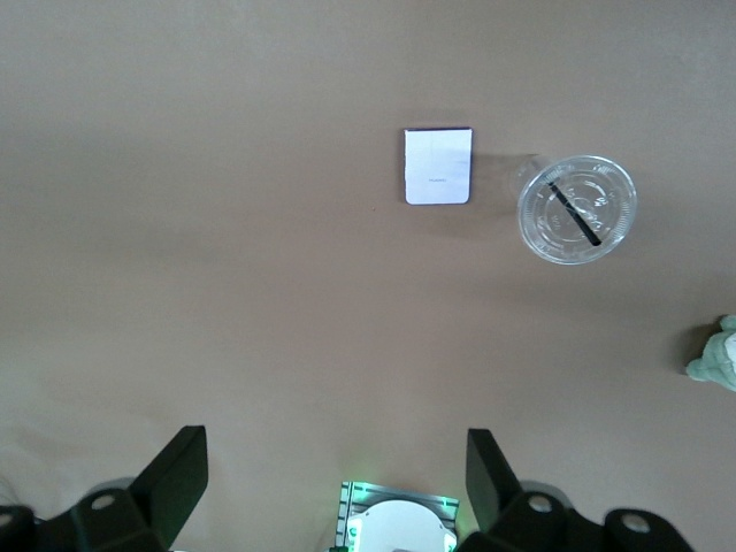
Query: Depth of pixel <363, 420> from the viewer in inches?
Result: 27.0 inches
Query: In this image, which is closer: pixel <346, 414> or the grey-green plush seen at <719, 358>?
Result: the grey-green plush seen at <719, 358>
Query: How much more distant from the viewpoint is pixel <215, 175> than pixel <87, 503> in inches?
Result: 17.9 inches
